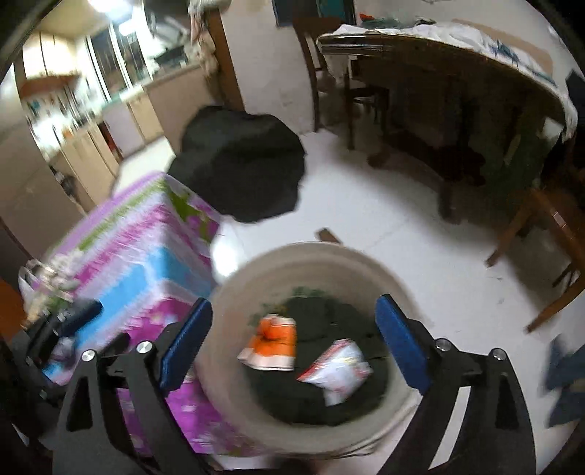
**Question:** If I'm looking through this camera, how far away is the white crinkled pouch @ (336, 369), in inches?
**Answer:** about 9.1in

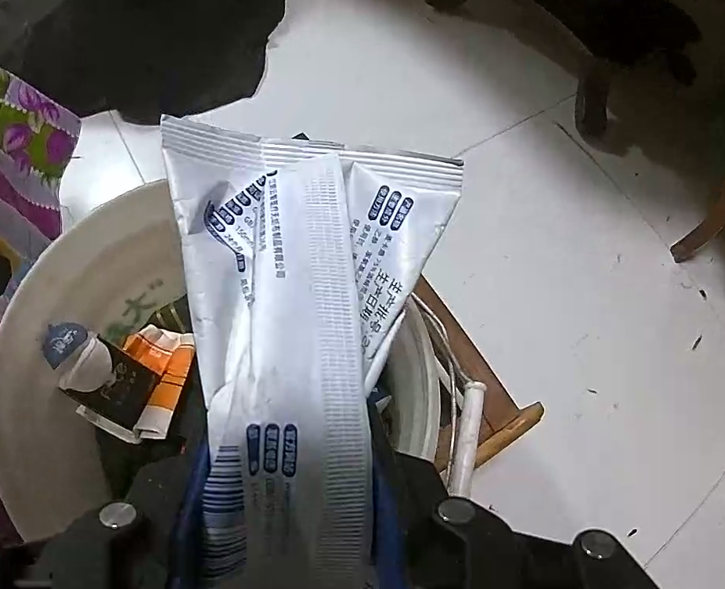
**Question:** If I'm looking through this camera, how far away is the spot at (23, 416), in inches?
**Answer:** about 8.7in

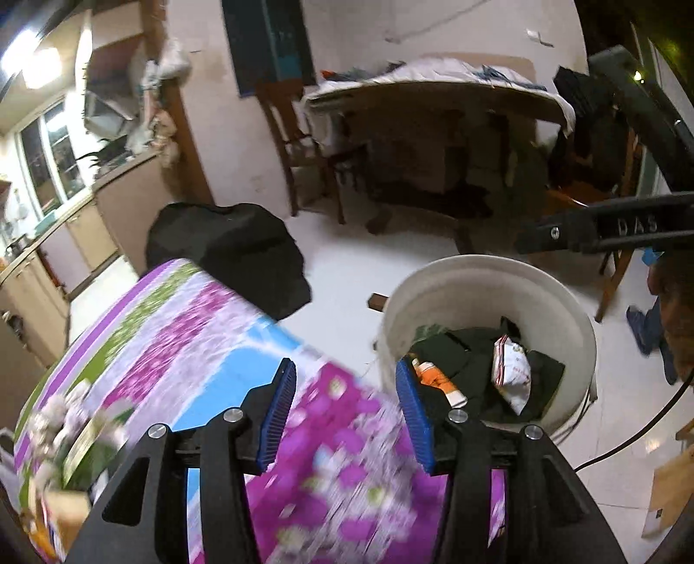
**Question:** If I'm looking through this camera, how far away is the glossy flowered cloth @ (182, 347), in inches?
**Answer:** about 8.8in

